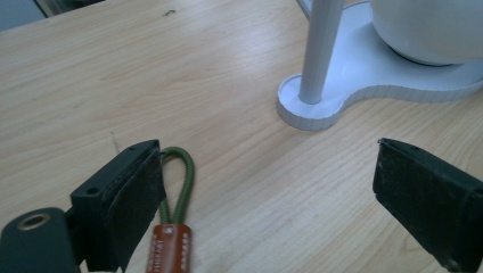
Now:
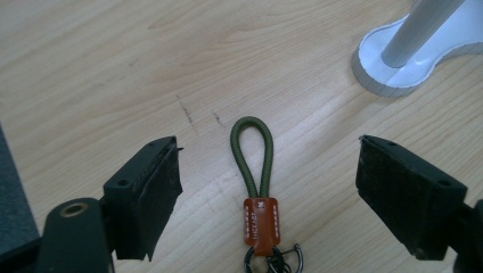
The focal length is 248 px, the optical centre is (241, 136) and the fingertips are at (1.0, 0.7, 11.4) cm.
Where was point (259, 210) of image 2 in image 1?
[166, 238]
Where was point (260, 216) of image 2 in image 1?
[166, 244]
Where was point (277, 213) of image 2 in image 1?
[189, 243]
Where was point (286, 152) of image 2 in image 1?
[208, 181]
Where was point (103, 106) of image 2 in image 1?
[35, 141]
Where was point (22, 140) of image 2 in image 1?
out of view
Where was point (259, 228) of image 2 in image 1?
[163, 257]
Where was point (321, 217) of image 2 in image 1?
[239, 249]
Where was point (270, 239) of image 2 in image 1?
[173, 270]
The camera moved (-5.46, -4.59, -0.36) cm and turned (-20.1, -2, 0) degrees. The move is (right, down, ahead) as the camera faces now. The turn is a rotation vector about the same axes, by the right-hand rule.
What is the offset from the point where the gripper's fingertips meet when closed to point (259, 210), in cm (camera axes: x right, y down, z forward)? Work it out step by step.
In image 1: (166, 238)
Lens distortion: small
With the camera's turn undone = (166, 238) rotated by (20.1, 2, 0) degrees = (181, 145)
Parallax in x = 181 - 259 = -78 px
Pixels from centre = 181 - 241 = -60 px
Depth = (focal length · move right - pixels from centre · move ahead) / parallax = (248 · (-5.46) - (-60) · (-0.36)) / (-78) = (-1354.08 - 21.6) / (-78) = -1375.68 / (-78) = 17.6 cm
Right of the camera = (x - centre x) · depth / focal length = (259 - 241) · 17.6 / 248 = 1.3 cm
Down from the camera = (y - centre y) · depth / focal length = (210 - 136) · 17.6 / 248 = 5.3 cm
From the fingertips = (right, down, depth) - fingertips = (1.3, 5.3, 17.6) - (1.0, 0.7, 11.4) = (0.3, 4.6, 6.2) cm
Between the fingers? no
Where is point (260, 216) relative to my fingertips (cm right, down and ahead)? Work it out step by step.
In image 1: (166, 244)
Lens distortion: small
With the camera's turn undone = (166, 244) rotated by (20.1, 2, 0) degrees = (181, 150)
Parallax in x = 181 - 260 = -79 px
Pixels from centre = 181 - 241 = -60 px
Depth = (focal length · move right - pixels from centre · move ahead) / parallax = (248 · (-5.46) - (-60) · (-0.36)) / (-79) = (-1354.08 - 21.6) / (-79) = -1375.68 / (-79) = 17.4 cm
Right of the camera = (x - centre x) · depth / focal length = (260 - 241) · 17.4 / 248 = 1.3 cm
Down from the camera = (y - centre y) · depth / focal length = (216 - 136) · 17.4 / 248 = 5.6 cm
From the fingertips = (right, down, depth) - fingertips = (1.3, 5.6, 17.4) - (1.0, 0.7, 11.4) = (0.3, 4.9, 6.0) cm
Between the fingers? no
